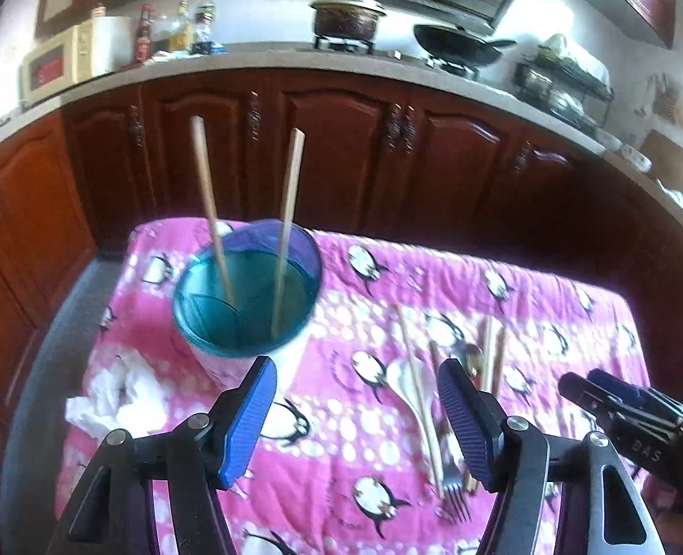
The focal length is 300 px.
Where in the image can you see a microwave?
(62, 64)

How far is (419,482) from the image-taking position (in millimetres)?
226

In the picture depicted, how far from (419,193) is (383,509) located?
0.89m

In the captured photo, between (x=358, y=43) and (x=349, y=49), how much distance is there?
0.141 ft

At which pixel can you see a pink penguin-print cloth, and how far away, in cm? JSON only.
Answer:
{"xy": [361, 461], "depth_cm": 24.0}

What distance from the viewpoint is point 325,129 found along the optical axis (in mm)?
784

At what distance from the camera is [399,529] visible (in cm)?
19.0

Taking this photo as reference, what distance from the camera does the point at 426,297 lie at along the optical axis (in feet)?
1.25

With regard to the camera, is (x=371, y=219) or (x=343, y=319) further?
(x=371, y=219)

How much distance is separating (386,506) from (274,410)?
0.459 ft

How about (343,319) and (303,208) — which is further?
(303,208)

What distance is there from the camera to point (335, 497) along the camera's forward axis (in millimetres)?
211

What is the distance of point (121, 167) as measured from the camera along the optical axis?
78.7cm

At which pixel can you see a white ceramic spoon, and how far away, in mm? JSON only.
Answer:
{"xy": [410, 387], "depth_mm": 301}

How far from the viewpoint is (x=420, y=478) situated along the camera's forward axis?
229mm

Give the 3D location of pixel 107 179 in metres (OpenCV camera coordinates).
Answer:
(-0.848, -0.362, 0.805)

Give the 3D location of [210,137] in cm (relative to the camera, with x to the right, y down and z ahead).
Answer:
(-39.3, -41.9, 77.3)

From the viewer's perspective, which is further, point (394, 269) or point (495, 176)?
point (495, 176)

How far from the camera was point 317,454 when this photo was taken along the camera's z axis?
24.1 cm

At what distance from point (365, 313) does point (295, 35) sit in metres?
1.26

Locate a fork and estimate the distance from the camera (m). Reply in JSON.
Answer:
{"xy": [456, 490], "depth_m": 0.219}
